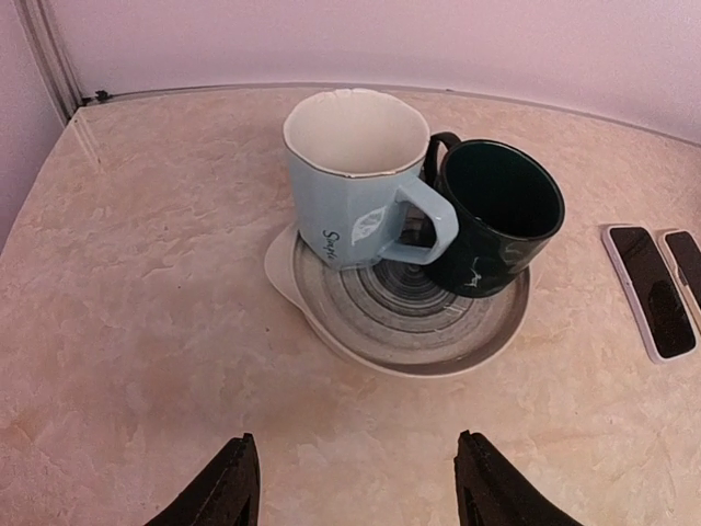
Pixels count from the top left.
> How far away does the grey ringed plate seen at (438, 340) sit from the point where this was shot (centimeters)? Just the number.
26.6
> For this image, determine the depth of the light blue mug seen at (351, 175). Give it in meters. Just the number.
0.189
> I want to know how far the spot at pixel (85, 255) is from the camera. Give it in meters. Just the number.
0.289
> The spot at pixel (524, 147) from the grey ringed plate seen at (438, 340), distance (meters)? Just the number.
0.277
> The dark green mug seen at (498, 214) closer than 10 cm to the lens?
no
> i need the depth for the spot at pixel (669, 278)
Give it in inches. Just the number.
12.2
